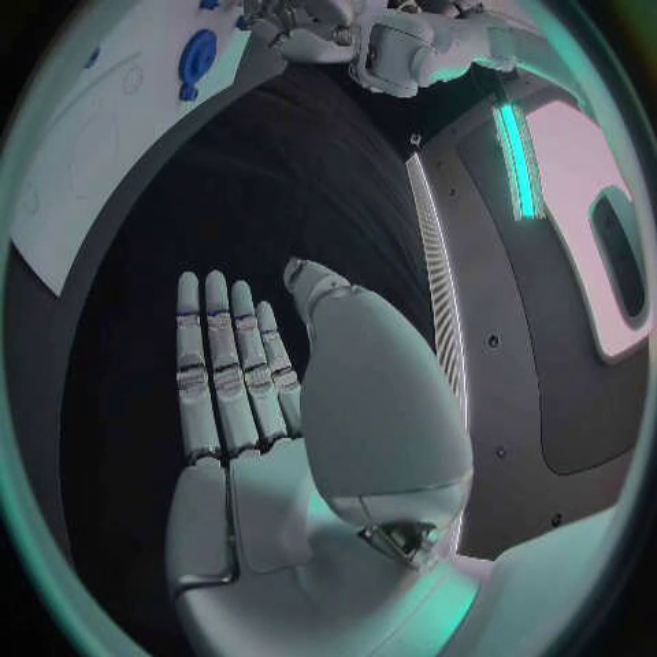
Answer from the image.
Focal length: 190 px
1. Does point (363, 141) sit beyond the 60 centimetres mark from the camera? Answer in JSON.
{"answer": true}
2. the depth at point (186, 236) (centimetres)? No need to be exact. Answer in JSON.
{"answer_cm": 42}
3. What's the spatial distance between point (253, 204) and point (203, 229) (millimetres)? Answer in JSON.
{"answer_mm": 193}
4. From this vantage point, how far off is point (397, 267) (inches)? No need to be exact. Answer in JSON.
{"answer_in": 41}
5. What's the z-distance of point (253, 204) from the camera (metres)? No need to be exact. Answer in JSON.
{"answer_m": 0.56}
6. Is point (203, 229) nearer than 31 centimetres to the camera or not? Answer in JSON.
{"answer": false}
